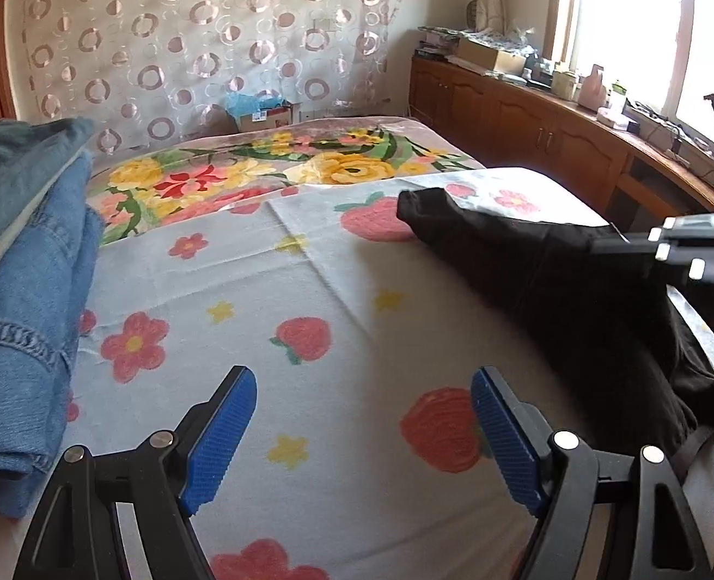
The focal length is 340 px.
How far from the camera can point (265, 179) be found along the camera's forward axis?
0.958 metres

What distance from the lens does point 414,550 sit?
0.121 m

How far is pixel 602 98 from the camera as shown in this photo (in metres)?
1.060

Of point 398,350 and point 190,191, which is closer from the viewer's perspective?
point 398,350

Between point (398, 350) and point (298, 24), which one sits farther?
point (298, 24)

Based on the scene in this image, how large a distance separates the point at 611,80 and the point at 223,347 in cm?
186.2

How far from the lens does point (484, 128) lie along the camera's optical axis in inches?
61.93

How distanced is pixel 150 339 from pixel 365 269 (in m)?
0.166

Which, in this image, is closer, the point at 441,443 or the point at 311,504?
the point at 311,504

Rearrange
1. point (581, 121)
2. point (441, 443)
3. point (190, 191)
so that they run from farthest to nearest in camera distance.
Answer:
1. point (581, 121)
2. point (190, 191)
3. point (441, 443)

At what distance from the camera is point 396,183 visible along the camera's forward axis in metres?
0.355

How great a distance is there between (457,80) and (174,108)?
1.622 metres

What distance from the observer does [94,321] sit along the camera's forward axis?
20.6 centimetres

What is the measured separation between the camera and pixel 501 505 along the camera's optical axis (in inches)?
5.32

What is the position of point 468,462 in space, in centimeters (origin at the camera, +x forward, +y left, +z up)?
(15.3, -5.8, -9.0)

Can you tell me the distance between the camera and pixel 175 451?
0.216ft

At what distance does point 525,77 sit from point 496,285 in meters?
1.791

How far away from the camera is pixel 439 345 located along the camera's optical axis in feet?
0.682

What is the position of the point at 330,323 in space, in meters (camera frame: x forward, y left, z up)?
(0.218, 0.017, -0.021)

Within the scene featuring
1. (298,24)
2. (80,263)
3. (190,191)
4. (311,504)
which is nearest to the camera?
(311,504)

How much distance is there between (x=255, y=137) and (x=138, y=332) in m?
1.184

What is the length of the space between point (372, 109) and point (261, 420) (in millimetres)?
2229

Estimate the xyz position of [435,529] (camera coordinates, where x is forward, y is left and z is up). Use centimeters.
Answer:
(12.8, -3.7, -11.4)
